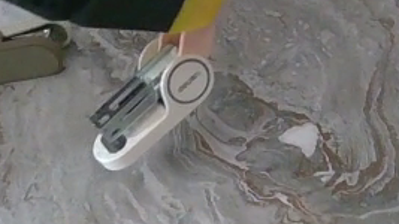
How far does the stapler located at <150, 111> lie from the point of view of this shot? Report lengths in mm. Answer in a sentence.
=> In camera coordinates, the stapler located at <150, 111> has a depth of 259 millimeters.
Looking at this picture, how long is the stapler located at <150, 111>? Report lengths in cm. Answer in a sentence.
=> Judging from the image, the stapler located at <150, 111> is about 7.9 centimeters long.
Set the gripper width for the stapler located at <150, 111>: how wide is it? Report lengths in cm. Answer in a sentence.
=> The stapler located at <150, 111> has a width of 2.9 centimeters.
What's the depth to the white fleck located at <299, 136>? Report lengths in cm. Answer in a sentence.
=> Measured from the camera, the white fleck located at <299, 136> is 29.3 centimeters away.
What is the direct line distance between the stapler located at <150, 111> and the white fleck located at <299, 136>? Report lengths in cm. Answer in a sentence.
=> The white fleck located at <299, 136> lies at a distance from the stapler located at <150, 111> of about 7.9 centimeters.
